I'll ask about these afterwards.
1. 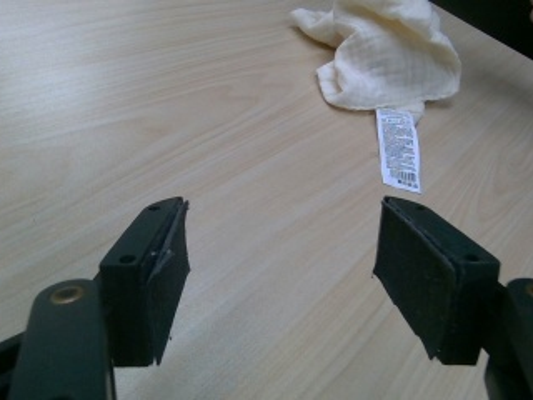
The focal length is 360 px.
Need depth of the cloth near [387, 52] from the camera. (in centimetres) 31.3
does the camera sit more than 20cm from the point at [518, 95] Yes
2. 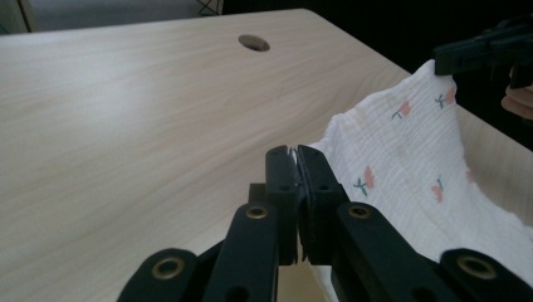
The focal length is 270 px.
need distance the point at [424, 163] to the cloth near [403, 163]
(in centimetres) 3.4
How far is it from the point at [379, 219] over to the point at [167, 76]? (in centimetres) 28.6
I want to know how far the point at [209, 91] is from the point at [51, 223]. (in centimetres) 18.7
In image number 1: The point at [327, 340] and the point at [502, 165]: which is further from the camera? point at [502, 165]
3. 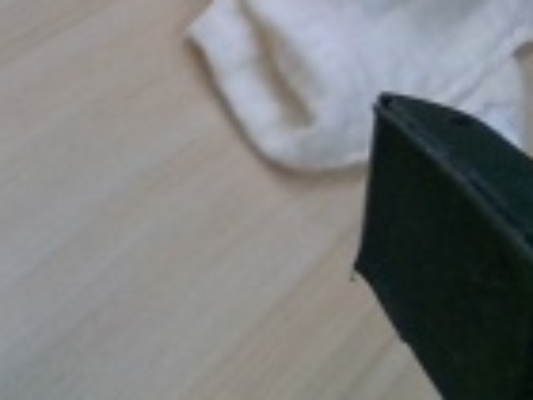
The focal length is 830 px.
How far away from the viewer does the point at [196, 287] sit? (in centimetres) 18.4
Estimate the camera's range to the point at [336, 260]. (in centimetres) 20.3
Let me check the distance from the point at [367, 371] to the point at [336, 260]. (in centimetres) 2.6
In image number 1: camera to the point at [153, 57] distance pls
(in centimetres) 26.5
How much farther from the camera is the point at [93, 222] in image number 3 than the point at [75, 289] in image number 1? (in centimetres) 11.5
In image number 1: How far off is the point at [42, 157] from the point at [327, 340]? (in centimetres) 17.1
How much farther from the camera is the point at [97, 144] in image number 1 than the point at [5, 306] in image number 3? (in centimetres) 3.7
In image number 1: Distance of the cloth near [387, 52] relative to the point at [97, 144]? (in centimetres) 24.7
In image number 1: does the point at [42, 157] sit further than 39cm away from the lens No
